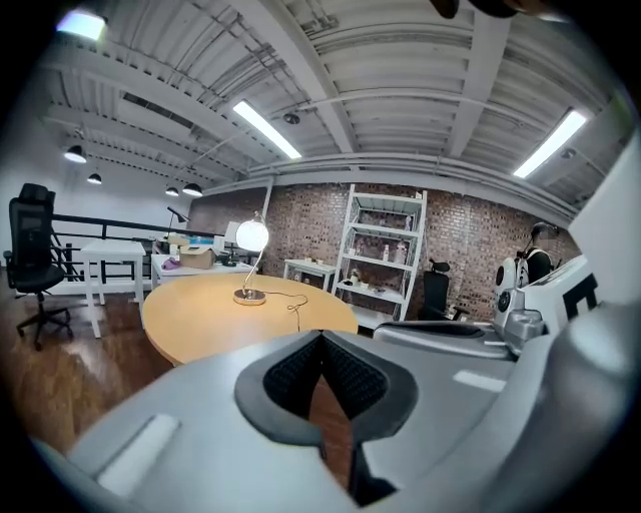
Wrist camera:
Point (458, 219) — depth? Answer in feet. Digits only.
=> 6.1
does the lamp at (250, 235) sit further than 0.9 feet away from the lens
Write 1 for yes and 0 for no.
=> 1
depth of point (414, 337)
Answer in feet. Digits only.
=> 0.3
I'm checking: point (199, 214) further than 30 feet from the camera? Write 1 for yes and 0 for no.
=> 0
Check whether the distance from the camera to point (243, 185) exceeds 23 feet. Write 1 for yes and 0 for no.
=> 0
